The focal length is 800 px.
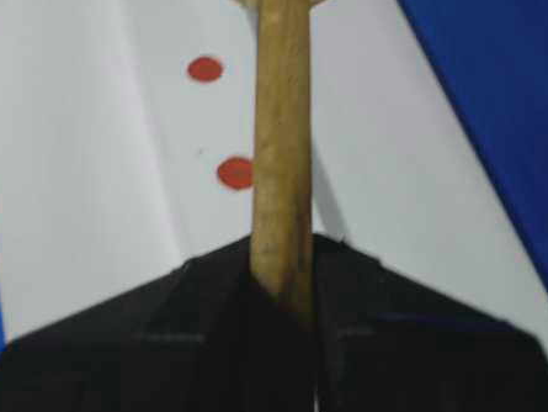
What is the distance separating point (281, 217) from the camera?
133 millimetres

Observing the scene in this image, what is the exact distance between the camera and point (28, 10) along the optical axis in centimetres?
42.9

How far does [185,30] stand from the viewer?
0.390 metres

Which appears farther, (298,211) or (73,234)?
(73,234)

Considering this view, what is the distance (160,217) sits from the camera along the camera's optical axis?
1.194 feet

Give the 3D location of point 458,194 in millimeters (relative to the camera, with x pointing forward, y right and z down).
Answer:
(365, 85, -5)

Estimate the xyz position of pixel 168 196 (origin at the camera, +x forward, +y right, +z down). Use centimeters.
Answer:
(36.7, -4.8, -0.4)

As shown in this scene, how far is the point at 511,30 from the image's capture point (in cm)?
41.7

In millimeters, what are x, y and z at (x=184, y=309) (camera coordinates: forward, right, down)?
(97, -11, 12)

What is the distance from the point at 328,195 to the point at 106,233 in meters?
0.101

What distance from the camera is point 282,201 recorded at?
5.25 inches

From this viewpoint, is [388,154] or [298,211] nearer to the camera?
[298,211]

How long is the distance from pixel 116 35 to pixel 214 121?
0.093 meters

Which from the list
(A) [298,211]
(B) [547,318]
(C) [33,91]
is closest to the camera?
(A) [298,211]

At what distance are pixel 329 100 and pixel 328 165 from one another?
39 millimetres

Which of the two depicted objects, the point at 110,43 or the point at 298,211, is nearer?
the point at 298,211

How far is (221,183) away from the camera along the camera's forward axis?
0.349 metres

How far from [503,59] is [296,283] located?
31.2 centimetres

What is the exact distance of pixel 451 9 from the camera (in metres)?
0.426

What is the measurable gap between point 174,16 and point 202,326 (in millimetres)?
326

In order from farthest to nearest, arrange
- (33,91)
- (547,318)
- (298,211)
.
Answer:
1. (33,91)
2. (547,318)
3. (298,211)

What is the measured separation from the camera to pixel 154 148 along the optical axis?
1.253 ft

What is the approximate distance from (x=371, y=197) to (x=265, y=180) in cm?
23.5
